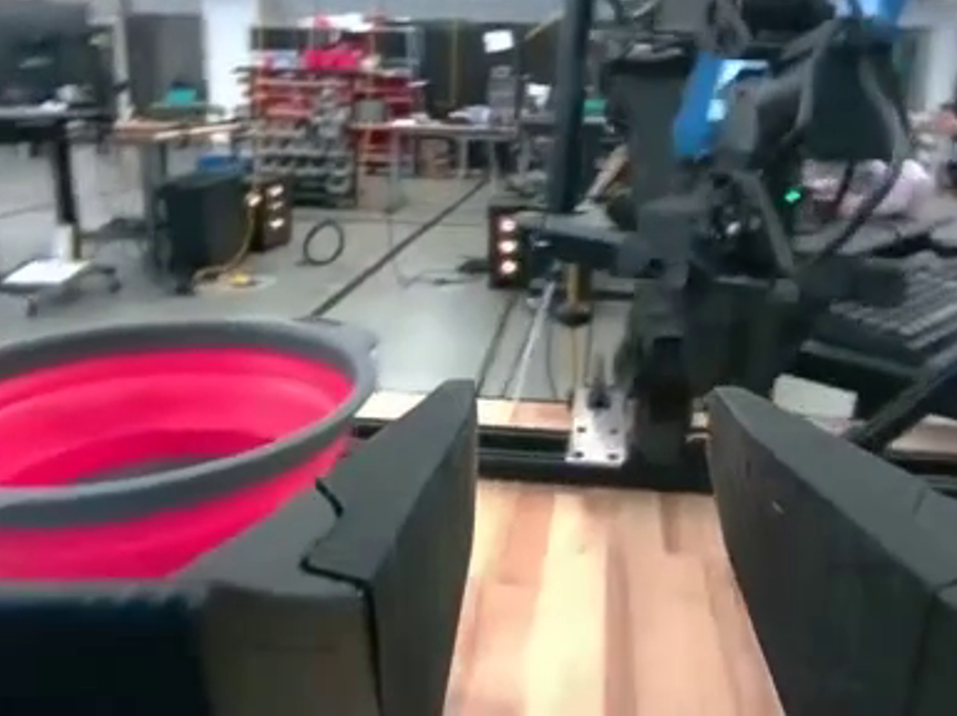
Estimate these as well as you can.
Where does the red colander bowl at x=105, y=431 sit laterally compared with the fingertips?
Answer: 222 mm left
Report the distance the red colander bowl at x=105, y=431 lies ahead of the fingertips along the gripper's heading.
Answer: 258 mm
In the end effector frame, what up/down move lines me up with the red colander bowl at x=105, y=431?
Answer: 157 mm down
